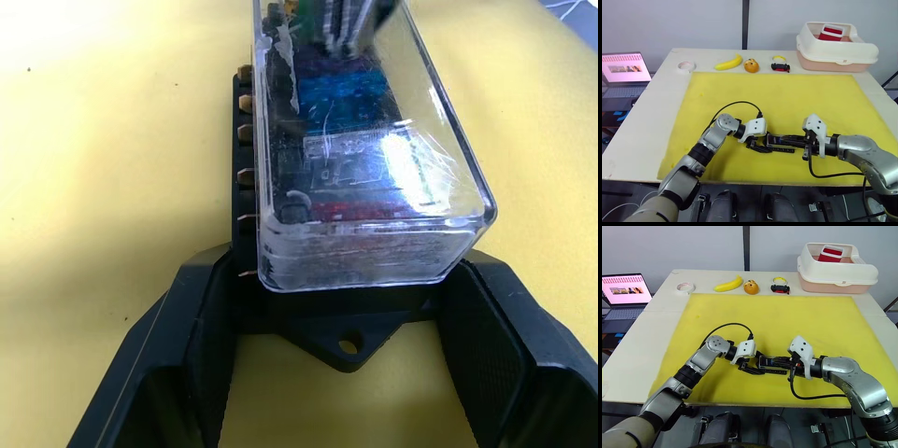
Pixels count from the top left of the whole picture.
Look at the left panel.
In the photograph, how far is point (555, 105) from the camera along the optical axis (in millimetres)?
133

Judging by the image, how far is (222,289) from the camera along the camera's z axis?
0.244 ft

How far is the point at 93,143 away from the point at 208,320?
0.309 feet

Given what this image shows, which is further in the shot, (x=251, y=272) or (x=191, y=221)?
(x=191, y=221)

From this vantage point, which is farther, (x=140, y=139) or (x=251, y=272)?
(x=140, y=139)

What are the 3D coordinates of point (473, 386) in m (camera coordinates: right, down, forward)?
(0.034, 0.033, 0.071)

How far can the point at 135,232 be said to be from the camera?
10.7cm

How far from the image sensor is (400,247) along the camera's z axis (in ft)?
0.219

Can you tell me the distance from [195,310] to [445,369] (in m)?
0.061

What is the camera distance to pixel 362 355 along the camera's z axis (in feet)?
0.256

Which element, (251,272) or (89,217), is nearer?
(251,272)

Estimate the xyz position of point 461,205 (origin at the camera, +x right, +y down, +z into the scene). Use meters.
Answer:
(0.029, -0.003, 0.065)

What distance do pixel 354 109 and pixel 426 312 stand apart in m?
0.048

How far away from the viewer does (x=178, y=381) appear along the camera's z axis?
59 millimetres

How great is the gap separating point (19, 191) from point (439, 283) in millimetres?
127

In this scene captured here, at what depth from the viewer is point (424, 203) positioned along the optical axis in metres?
0.065

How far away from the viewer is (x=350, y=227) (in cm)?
6.2
